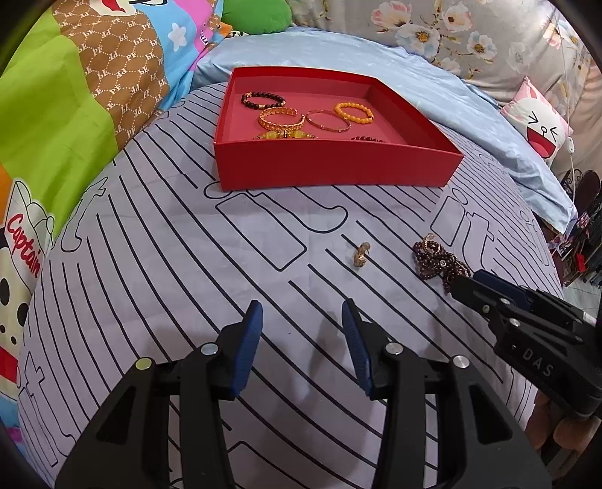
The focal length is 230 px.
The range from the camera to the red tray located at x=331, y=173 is 0.188 m.
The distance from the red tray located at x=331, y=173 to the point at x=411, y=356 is 0.156 m.
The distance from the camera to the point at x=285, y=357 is 0.124 m.
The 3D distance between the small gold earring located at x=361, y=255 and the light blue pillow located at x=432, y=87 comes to 0.613 m.
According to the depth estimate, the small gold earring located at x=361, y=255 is 0.163 m from the camera.
